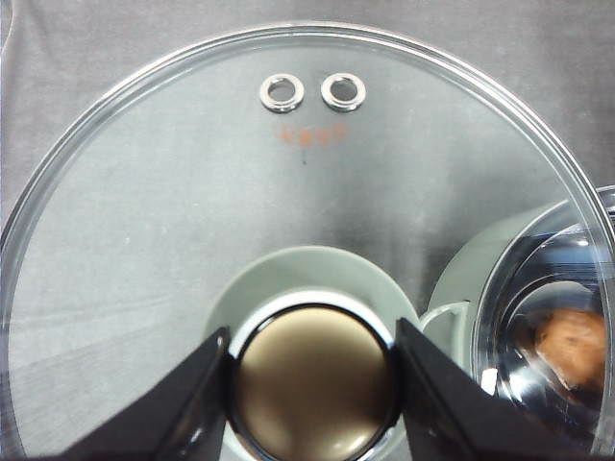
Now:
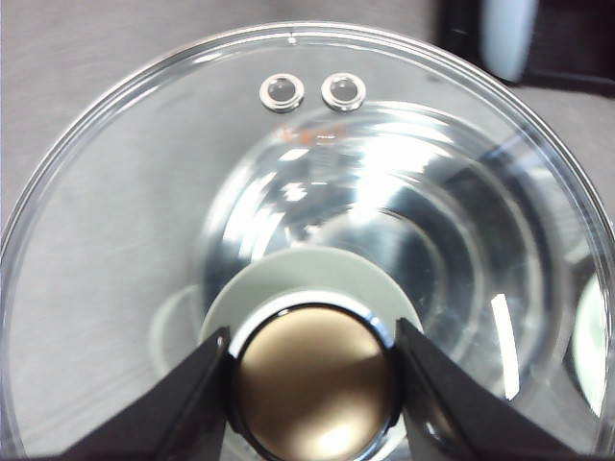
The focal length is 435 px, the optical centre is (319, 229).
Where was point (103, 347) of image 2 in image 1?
hidden
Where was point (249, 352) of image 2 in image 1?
moved
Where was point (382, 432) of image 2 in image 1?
moved
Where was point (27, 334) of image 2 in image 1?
[229, 271]
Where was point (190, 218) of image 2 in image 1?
[405, 223]
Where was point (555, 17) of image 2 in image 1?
out of view
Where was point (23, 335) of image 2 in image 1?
[225, 271]
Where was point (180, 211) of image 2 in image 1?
[398, 214]
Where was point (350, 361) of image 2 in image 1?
moved
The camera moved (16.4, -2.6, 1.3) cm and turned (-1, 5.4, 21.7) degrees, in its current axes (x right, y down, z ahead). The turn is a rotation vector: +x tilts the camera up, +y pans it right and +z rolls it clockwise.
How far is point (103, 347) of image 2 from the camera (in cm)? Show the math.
In image 1: hidden, so can't triangulate
Estimated depth ≈ 40.6 cm
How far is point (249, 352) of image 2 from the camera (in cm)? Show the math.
In image 1: it moved, so can't triangulate
Estimated depth ≈ 10.9 cm
